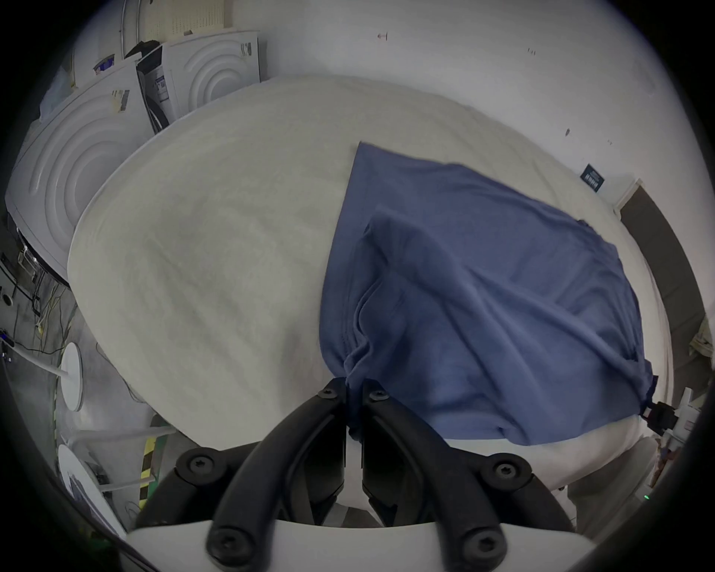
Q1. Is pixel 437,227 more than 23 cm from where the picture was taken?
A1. no

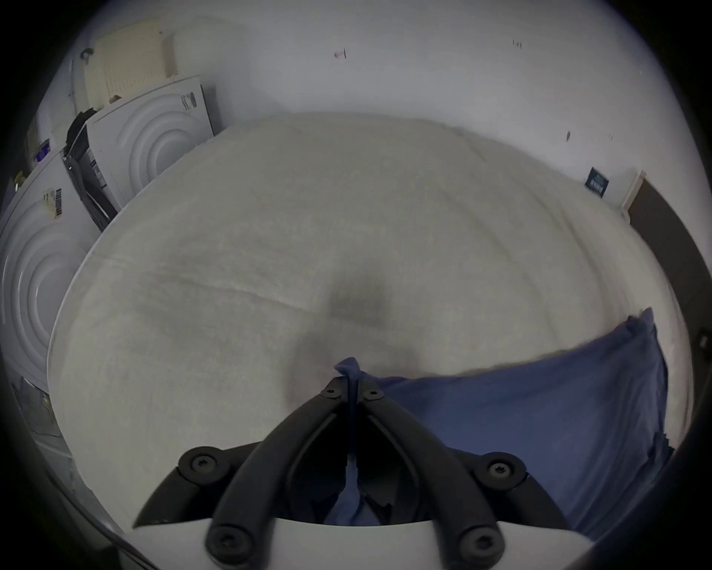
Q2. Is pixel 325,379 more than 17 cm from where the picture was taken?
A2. no

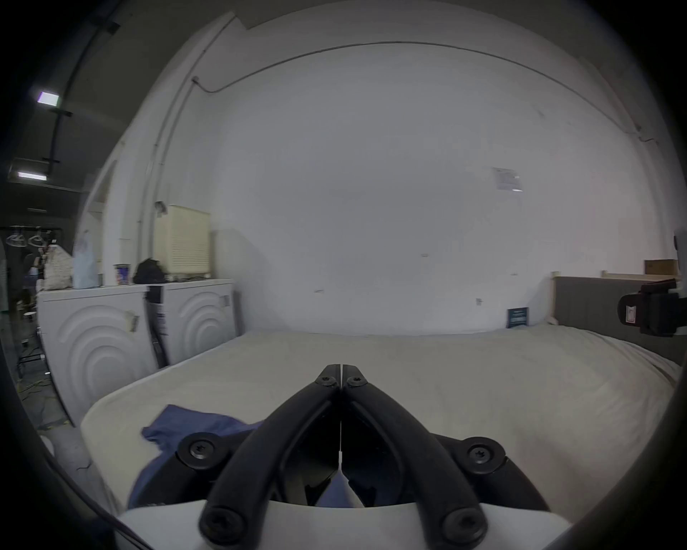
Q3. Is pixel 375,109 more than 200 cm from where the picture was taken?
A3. no

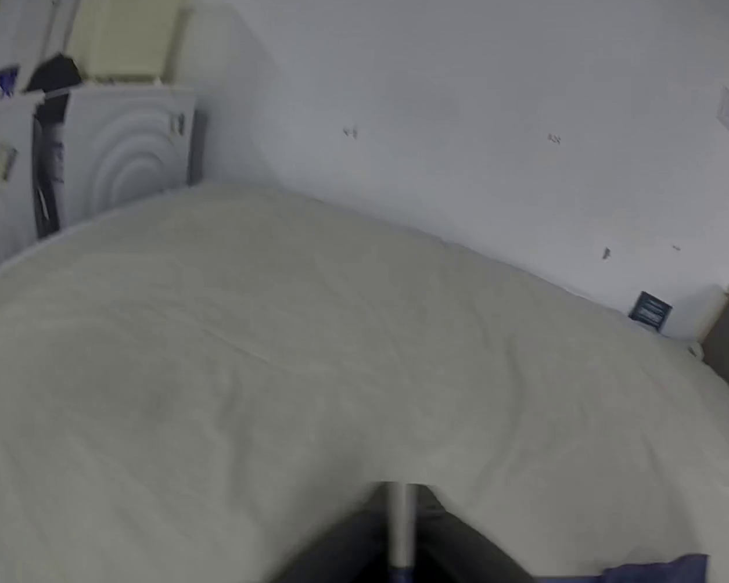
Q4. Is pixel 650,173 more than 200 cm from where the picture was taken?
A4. no

